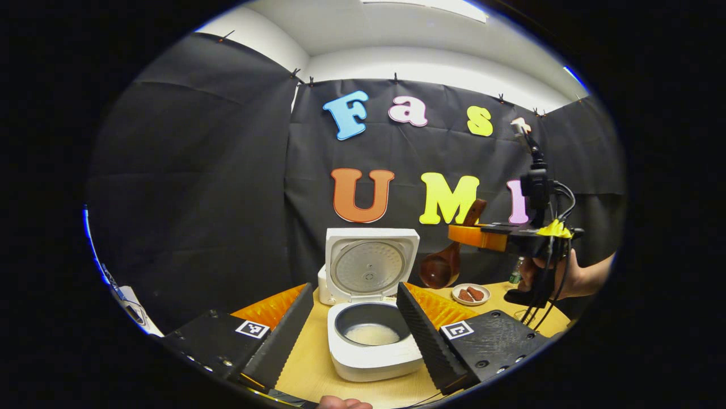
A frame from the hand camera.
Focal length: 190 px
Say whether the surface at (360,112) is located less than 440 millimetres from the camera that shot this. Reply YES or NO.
NO.
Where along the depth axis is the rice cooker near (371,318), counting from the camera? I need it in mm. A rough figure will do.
Maybe 463 millimetres.
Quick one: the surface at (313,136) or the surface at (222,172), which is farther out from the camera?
The surface at (313,136) is the farther one.
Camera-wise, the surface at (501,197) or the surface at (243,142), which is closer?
It looks like the surface at (243,142) is nearer.
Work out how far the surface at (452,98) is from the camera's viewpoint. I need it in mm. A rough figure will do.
Close to 826 millimetres.
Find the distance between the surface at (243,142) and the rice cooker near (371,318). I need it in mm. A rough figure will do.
Somewhere around 911 millimetres.
